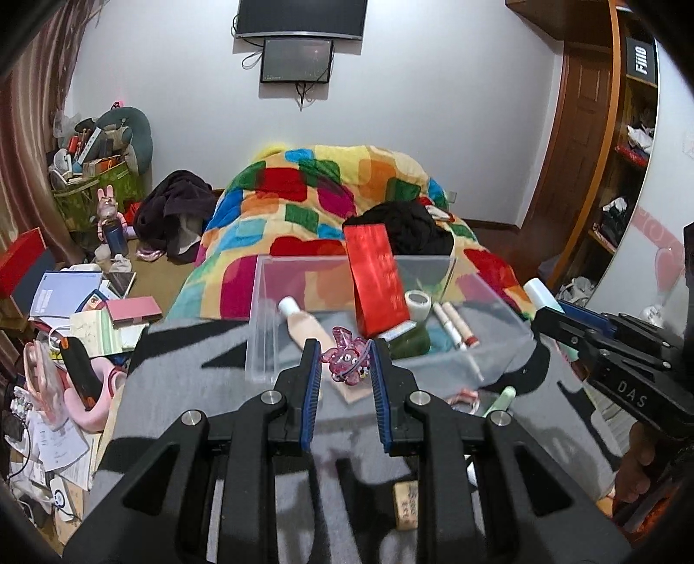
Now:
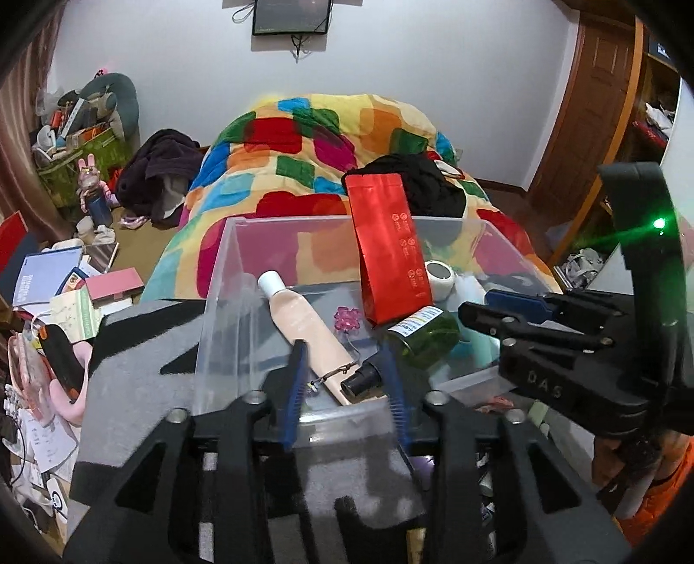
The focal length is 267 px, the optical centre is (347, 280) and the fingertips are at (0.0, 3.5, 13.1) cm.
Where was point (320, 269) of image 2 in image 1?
[323, 300]
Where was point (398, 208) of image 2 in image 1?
[382, 251]
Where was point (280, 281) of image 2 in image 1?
[295, 304]
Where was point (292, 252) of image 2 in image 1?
[302, 286]
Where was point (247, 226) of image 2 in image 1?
[273, 264]
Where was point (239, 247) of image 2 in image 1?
[265, 279]
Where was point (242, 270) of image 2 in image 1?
[266, 296]
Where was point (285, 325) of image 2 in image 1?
[299, 336]
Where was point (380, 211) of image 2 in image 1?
[369, 253]
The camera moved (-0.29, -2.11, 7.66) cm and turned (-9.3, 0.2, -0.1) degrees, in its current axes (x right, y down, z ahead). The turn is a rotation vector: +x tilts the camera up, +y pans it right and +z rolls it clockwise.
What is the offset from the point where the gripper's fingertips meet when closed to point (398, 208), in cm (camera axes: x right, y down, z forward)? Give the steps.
In image 1: (382, 251)
Lens distortion: small
Corrected for the turn = (382, 251) rotated by (9.3, -0.2, 0.1) degrees = (382, 206)
Shift in x = 382 - 398 = -16 px
Pixels from centre = 382 - 347 = 35 px
Depth = (focal length · move right - pixels from centre · move ahead) / shift = (267 · (-0.29) - 35 · 7.66) / (-16) = (-77.43 - 268.1) / (-16) = -345.53 / (-16) = 21.6 cm
Right of the camera ≈ 4.3 cm
Down from the camera ≈ -6.0 cm
From the fingertips = (right, down, depth) - fingertips = (4.3, -6.0, 21.6) - (0.0, 3.5, 13.1) = (4.3, -9.5, 8.5) cm
Between the fingers? no
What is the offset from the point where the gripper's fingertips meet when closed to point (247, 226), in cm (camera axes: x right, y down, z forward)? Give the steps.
In image 1: (273, 264)
Lens distortion: too large to triangulate
Depth ≈ 19.9 cm
Right of the camera ≈ -7.9 cm
Down from the camera ≈ -4.2 cm
From the fingertips = (right, down, depth) - fingertips = (-7.9, -4.2, 19.9) - (0.0, 3.5, 13.1) = (-7.9, -7.7, 6.8) cm
Between the fingers? no
